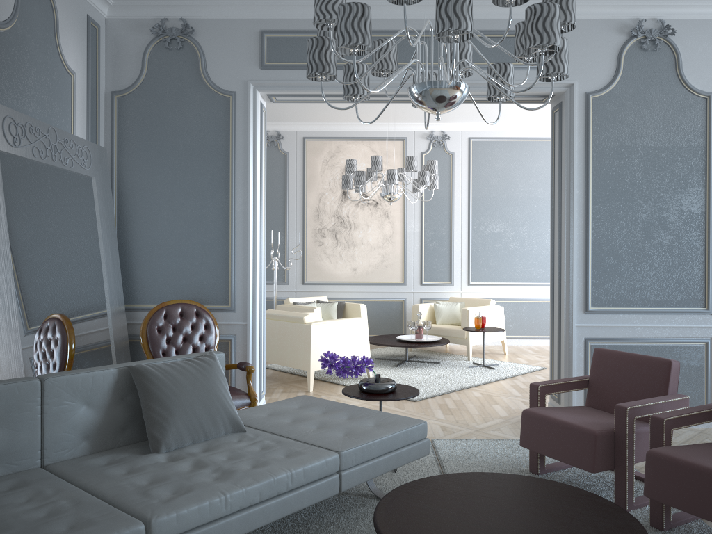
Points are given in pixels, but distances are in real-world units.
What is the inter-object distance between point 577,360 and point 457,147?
164 inches

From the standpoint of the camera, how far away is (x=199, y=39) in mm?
4047

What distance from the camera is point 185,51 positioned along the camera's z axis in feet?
13.3

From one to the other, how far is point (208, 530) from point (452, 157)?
20.8 ft

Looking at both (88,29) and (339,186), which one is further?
(339,186)

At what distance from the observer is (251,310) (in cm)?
406

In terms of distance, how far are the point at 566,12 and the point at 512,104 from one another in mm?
4684

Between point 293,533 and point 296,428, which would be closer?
point 293,533

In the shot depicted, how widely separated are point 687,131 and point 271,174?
4.89 metres

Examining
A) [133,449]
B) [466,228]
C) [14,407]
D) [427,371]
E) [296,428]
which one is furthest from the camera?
[466,228]

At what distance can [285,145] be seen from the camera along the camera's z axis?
769cm

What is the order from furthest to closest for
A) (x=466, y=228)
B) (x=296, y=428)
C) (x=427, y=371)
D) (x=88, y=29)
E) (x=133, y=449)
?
1. (x=466, y=228)
2. (x=427, y=371)
3. (x=88, y=29)
4. (x=296, y=428)
5. (x=133, y=449)

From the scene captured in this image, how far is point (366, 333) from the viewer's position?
18.0 ft

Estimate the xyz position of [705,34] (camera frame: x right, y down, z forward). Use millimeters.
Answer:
(2274, -1443, 4012)

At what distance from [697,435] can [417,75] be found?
3.00 meters

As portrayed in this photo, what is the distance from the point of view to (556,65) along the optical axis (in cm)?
228

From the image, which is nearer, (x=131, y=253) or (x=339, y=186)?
(x=131, y=253)

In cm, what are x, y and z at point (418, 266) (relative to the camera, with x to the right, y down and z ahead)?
(77, 13, 767)

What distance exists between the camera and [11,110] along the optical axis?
2.88 metres

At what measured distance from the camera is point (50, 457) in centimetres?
219

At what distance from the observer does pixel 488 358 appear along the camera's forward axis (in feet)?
21.9

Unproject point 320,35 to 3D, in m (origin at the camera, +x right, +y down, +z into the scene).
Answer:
(-0.14, -0.88, 2.46)

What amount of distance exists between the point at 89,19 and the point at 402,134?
14.7 feet
